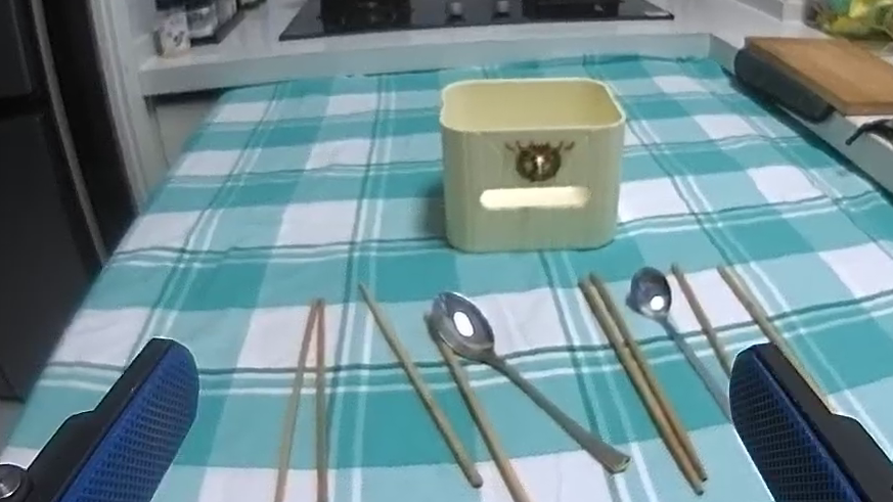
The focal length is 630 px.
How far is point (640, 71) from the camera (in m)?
1.038
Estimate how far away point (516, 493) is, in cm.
33.8
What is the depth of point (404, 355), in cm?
45.4
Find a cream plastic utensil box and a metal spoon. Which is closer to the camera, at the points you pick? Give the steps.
Cream plastic utensil box: at (532, 152), depth ≈ 53.2 cm
Metal spoon: at (458, 323), depth ≈ 46.3 cm
Compare the depths: 46.3 < 53.2
Closer to the camera: metal spoon
